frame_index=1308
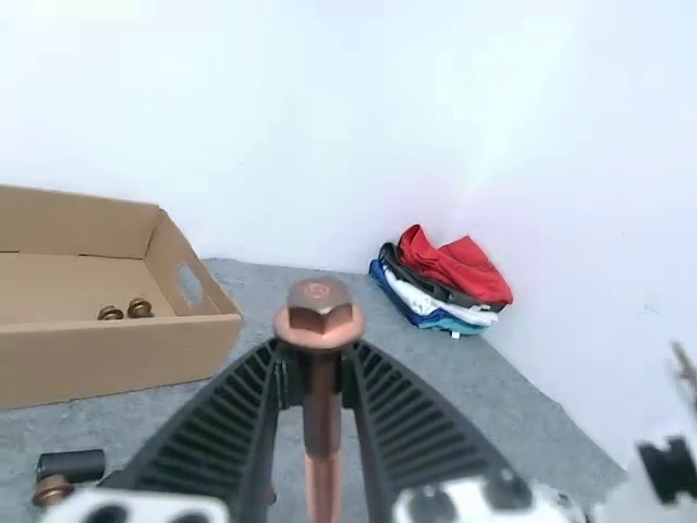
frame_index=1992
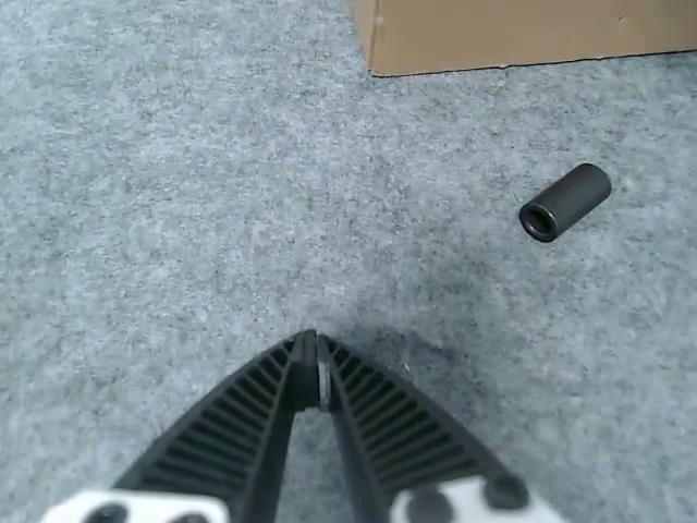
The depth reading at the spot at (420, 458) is 86 mm.
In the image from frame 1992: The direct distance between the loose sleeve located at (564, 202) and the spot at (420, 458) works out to 139 mm.
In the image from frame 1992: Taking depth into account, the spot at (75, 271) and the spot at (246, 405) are 116 mm apart.
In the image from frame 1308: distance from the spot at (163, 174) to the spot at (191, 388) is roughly 244 mm
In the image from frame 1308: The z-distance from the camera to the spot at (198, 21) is 471 mm.
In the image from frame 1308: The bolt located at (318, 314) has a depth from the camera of 117 mm.
